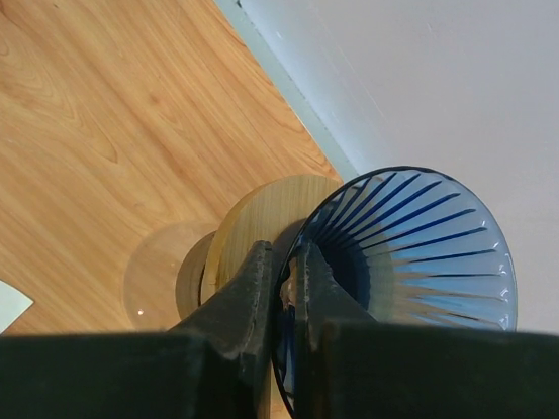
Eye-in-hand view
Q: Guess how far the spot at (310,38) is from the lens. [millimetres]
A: Maybe 354 millimetres.
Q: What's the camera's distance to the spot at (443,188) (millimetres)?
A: That's 146 millimetres.
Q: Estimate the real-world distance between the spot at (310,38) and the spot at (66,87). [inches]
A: ~7.5 inches
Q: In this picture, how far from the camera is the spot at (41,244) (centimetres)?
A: Depth: 25.9 centimetres.
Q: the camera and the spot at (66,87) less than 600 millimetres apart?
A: yes
